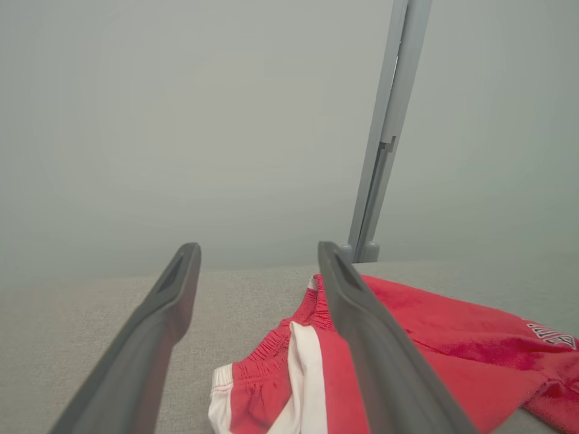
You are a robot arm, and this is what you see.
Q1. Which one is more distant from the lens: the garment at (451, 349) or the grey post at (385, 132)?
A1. the grey post

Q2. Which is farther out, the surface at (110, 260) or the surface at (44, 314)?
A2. the surface at (110, 260)

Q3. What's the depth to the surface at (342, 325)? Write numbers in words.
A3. eighty-three millimetres

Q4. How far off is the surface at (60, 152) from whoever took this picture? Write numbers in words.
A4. four hundred ninety millimetres

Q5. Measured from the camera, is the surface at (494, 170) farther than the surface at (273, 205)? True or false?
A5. true

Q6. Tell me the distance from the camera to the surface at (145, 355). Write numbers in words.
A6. sixty-four millimetres

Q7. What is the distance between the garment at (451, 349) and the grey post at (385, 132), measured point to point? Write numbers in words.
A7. four hundred ninety-four millimetres

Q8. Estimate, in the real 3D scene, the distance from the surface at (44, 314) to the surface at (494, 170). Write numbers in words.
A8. nine hundred twenty-one millimetres

